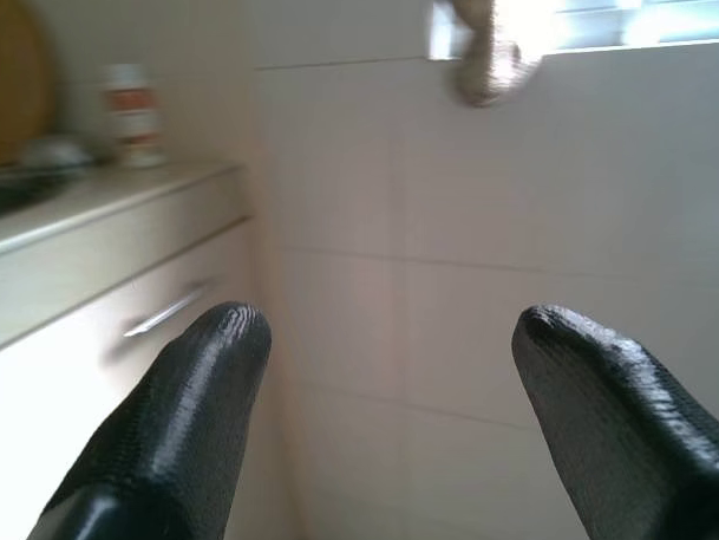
**Which of the two, pixel column 250, row 345 or pixel column 337, row 506, is further from the camera?
[A] pixel column 250, row 345
[B] pixel column 337, row 506**
B

**Distance from camera to pixel column 28, row 279 minus distance to pixel column 522, row 339: what is it?
[A] 32.0 cm
[B] 66.6 cm**
A

**Need depth of pixel column 397, row 129 from the camera.
[A] 56.9 cm
[B] 91.7 cm**
A

**What depth would a depth sensor at the camera report for pixel column 152, row 270?
[A] 115.6 cm
[B] 248.0 cm
[C] 53.9 cm
[D] 25.1 cm**
C

**How far away does pixel column 43, row 275 sit from the point where this was shot?
[A] 43.0 cm
[B] 20.5 cm
[C] 89.9 cm**
A

**What's the distance between pixel column 250, row 345 and pixel column 28, row 279?
[A] 42.4 cm
[B] 23.9 cm**
A

